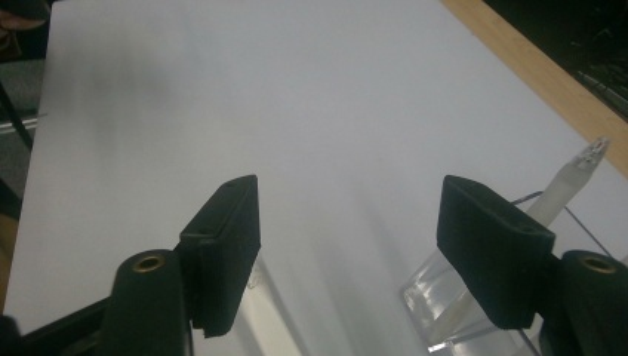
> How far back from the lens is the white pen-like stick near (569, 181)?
It's about 14.5 centimeters away.
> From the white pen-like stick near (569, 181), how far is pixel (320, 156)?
Just about 18.4 centimeters.
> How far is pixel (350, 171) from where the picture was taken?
Estimated at 28.4 centimeters.
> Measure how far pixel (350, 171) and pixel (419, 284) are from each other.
Somewhere around 10.7 centimeters.
